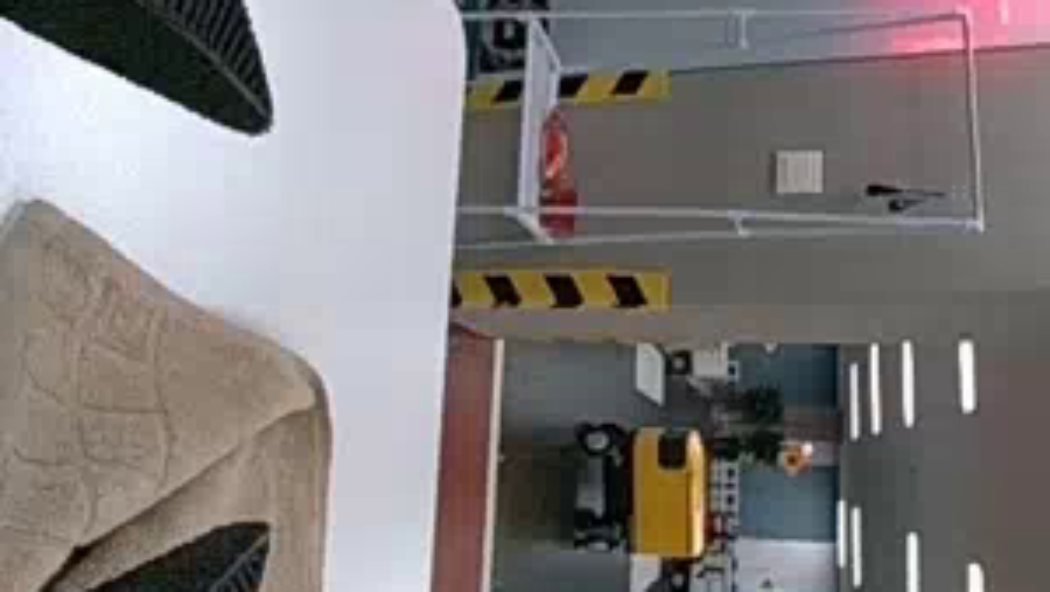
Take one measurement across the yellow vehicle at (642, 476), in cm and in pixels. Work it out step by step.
True size ≈ 72.5 cm
Endpoints: (639, 550), (644, 428)
Size in the image = √((644 - 639)² + (550 - 428)²) = 122 px
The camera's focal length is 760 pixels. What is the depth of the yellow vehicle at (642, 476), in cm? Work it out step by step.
Depth = focal length · true size / size in the image = 760 · 72.5 / 122 = 451.6 cm
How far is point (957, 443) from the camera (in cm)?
638.4
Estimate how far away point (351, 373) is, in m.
0.47
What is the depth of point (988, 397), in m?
5.56
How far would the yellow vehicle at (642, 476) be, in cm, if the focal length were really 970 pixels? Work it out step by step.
Depth = focal length · true size / size in the image = 970 · 72.5 / 122 = 576.4 cm
